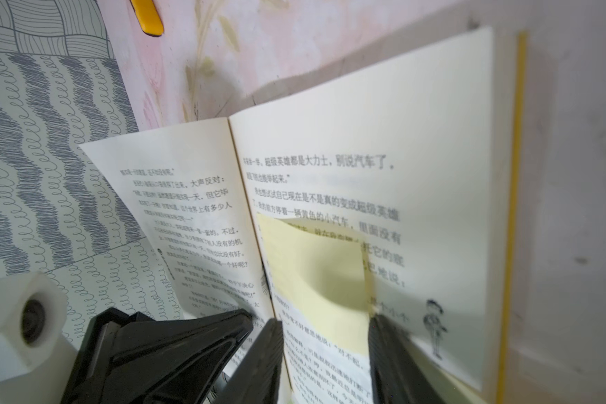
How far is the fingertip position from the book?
6.8 cm

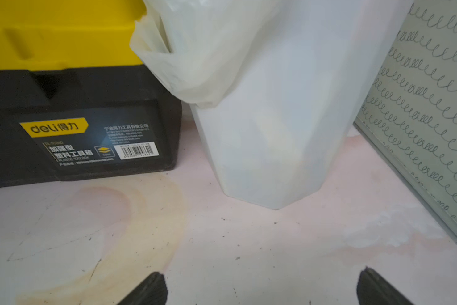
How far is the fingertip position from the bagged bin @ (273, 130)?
9.6 cm

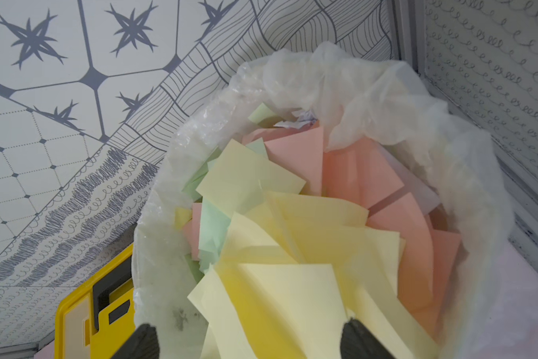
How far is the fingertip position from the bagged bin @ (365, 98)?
12.0 cm

